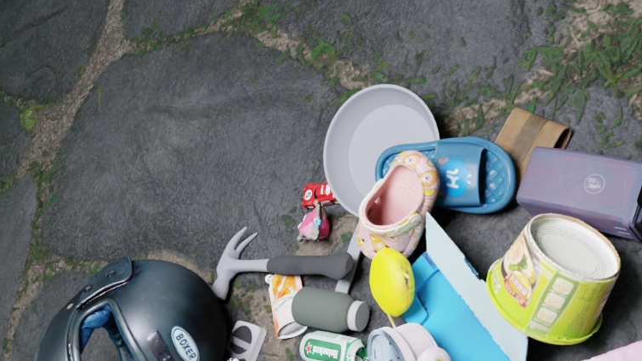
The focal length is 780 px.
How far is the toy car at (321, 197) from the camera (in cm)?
126.7
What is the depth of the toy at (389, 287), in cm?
106.7
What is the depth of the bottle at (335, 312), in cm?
115.7
